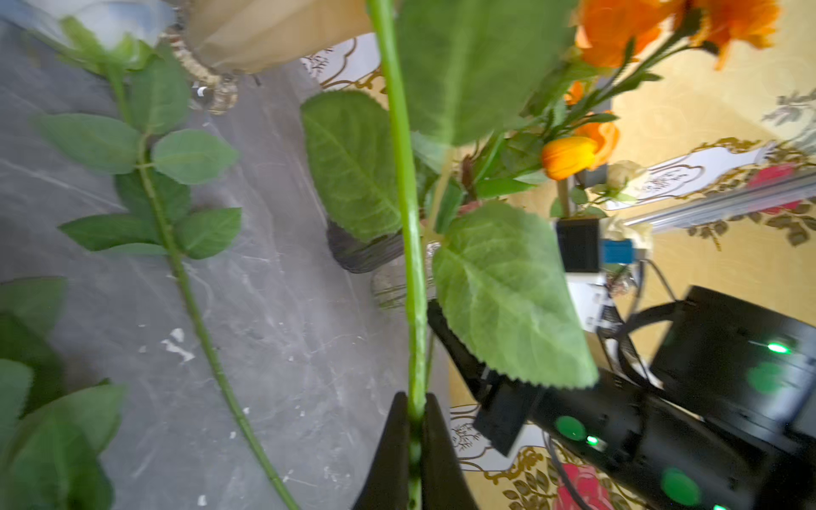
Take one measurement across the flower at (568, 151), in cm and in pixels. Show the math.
Physical span ≈ 3.2 cm
Opposite edges: (562, 138), (577, 171)
Span in pixels = sqrt((577 - 562)^2 + (171 - 138)^2) = 36 px
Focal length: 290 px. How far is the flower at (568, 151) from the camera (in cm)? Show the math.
Distance from the camera = focal length * physical span / span in pixels = 290 * 3.2 / 36 = 25.8 cm
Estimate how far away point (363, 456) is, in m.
0.355
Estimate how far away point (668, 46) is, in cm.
20.7
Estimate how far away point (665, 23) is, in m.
0.207
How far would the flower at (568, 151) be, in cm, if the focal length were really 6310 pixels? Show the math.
Distance from the camera = focal length * physical span / span in pixels = 6310 * 3.2 / 36 = 560.9 cm
